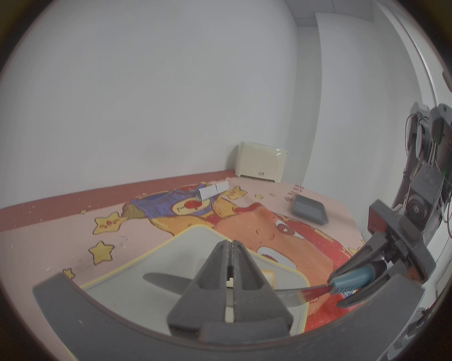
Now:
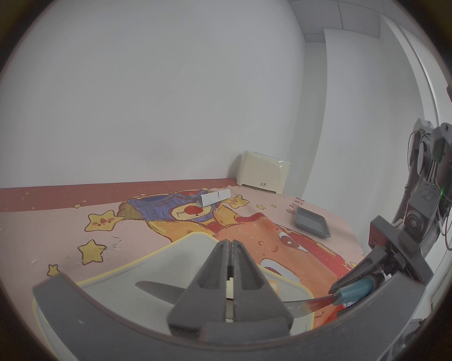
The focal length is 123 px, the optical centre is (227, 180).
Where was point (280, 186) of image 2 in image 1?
[278, 174]
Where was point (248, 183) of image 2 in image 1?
[246, 173]
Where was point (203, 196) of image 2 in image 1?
[201, 190]
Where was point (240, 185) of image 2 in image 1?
[238, 176]
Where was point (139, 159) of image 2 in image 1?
[137, 160]
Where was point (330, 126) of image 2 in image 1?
[327, 111]
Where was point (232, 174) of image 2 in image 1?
[230, 165]
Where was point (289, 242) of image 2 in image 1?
[285, 229]
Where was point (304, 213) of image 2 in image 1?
[302, 200]
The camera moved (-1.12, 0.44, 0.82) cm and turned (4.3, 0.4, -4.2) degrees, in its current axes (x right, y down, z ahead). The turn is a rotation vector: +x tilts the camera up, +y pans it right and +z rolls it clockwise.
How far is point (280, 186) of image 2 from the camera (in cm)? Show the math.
In image 1: (278, 174)
Lens distortion: small
Without the rotation = (278, 174) rotated by (-4.3, -0.4, 4.2) degrees = (277, 187)
Shift in x = 277 - 280 = -3 px, too small to triangulate
Depth ≈ 55.0 cm
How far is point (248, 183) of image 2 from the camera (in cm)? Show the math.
In image 1: (246, 173)
Lens distortion: small
Without the rotation = (246, 173) rotated by (-4.3, -0.4, 4.2) degrees = (245, 184)
Shift in x = 245 - 248 = -3 px, too small to triangulate
Depth ≈ 54.7 cm
